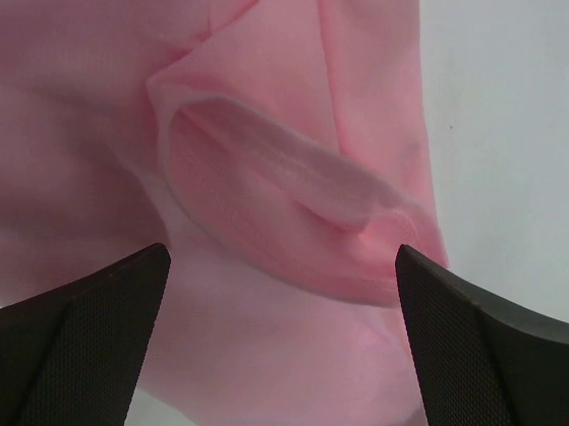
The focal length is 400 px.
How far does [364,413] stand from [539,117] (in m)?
0.230

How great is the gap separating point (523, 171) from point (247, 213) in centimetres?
19.3

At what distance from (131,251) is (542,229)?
0.983 feet

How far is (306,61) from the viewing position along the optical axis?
5.82 inches

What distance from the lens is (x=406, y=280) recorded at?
0.134 m

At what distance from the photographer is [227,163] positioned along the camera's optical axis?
154 millimetres

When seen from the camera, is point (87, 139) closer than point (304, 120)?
Yes

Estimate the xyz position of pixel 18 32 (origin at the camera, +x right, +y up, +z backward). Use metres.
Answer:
(-0.072, 0.049, -0.108)

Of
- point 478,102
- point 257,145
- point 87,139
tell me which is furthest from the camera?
point 478,102

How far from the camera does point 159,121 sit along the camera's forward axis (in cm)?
13.4

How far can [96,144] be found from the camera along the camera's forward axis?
13.1cm

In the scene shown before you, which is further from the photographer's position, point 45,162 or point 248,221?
point 248,221

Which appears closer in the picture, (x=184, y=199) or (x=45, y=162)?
(x=45, y=162)

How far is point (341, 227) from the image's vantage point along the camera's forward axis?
0.187m

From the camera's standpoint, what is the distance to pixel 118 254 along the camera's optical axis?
6.06 inches

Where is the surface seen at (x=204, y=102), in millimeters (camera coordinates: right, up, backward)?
(-27, 37, -135)

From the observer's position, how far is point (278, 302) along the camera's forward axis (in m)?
0.202

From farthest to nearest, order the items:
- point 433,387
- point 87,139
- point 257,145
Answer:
point 257,145 > point 87,139 > point 433,387

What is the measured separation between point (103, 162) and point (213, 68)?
0.159ft

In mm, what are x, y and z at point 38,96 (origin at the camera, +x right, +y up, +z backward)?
(-72, 34, -117)

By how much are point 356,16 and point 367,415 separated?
26.7 centimetres

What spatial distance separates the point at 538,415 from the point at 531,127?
0.718 ft

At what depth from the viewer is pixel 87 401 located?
9.5cm
